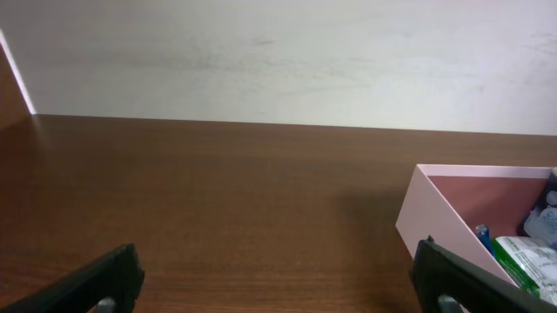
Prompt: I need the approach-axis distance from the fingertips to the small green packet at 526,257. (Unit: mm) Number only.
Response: 138

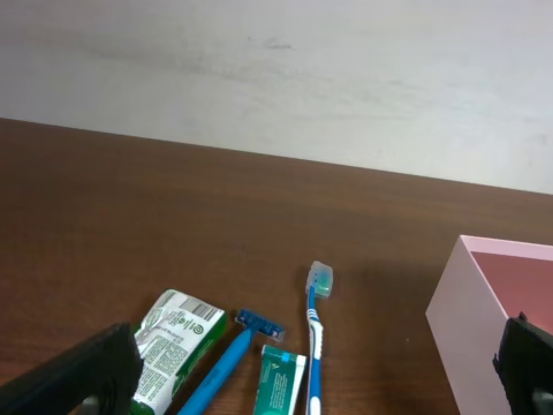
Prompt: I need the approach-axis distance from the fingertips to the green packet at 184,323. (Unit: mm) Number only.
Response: 129

